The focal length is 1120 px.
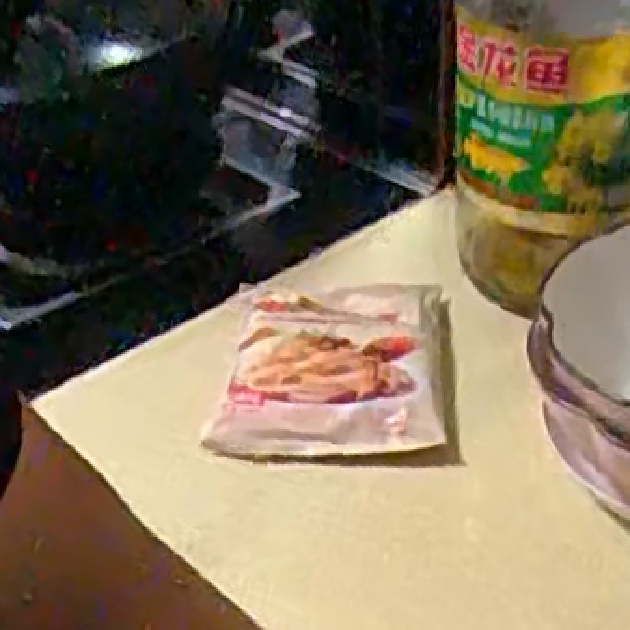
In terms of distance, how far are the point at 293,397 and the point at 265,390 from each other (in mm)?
21

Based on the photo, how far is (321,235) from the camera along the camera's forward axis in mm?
975

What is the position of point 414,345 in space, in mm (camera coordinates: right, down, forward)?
(67, 21, 749)

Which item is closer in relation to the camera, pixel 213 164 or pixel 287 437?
pixel 287 437

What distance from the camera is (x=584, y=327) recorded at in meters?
0.704

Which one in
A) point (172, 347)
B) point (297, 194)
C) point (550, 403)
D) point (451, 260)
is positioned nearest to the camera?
point (550, 403)

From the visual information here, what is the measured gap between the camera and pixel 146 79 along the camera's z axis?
3.126ft

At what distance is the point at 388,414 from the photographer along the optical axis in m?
0.698

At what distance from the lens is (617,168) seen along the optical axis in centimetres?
71.5

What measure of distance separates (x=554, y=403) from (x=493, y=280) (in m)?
0.248

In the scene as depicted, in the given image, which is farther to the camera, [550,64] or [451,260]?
[451,260]

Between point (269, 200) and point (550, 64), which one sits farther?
point (269, 200)

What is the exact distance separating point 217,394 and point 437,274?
217 millimetres

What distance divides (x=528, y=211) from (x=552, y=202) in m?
0.025

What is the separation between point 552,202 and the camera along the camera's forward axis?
0.764 meters

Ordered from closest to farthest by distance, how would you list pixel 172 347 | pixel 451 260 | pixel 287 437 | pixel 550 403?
pixel 550 403 < pixel 287 437 < pixel 172 347 < pixel 451 260

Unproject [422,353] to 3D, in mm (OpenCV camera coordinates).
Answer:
(71, 25, 743)

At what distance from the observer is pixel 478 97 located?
754 millimetres

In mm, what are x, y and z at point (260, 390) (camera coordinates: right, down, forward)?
(-36, 49, 729)

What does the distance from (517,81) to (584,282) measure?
5.50 inches

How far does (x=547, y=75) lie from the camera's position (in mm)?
711

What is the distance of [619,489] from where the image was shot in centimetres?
60.7

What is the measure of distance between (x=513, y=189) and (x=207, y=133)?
307mm
